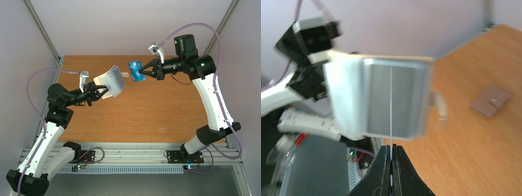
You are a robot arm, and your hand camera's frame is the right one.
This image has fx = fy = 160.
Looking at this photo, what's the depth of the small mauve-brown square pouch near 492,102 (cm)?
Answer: about 51.0 cm
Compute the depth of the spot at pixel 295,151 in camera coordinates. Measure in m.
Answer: about 0.853 m
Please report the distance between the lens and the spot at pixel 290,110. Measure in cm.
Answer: about 51.6 cm
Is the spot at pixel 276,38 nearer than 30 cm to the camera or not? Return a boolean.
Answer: false
